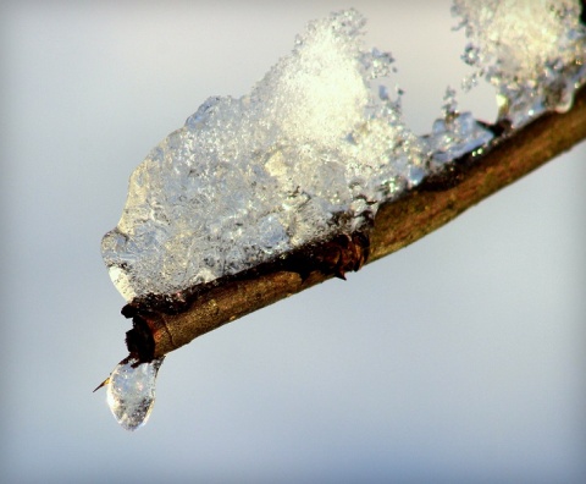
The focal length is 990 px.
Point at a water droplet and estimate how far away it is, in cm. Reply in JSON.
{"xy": [132, 391], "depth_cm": 7.4}
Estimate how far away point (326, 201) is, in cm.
7.2
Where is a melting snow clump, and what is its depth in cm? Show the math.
Position in the image: (269, 166)
Edge pixels: (110, 274), (391, 69)
Size in the image = sqrt((391 - 110)^2 + (274 - 69)^2) = 348 px
True size ≈ 2.6 cm
Depth = focal length * true size / size in the image = 990 * 2.6 / 348 = 7.4 cm
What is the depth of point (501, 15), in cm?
7.7
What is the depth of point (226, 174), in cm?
7.3
